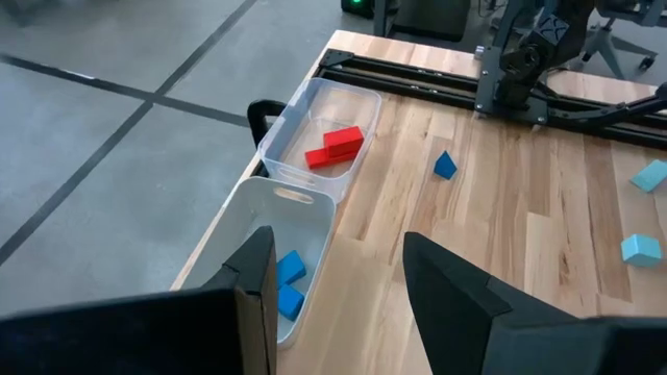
Say the depth of the spot at pixel [542, 157].
roughly 1.9 ft
Say the depth of the spot at pixel [92, 281].
roughly 4.4 ft
Say the depth of the spot at pixel [91, 36].
roughly 7.9 ft
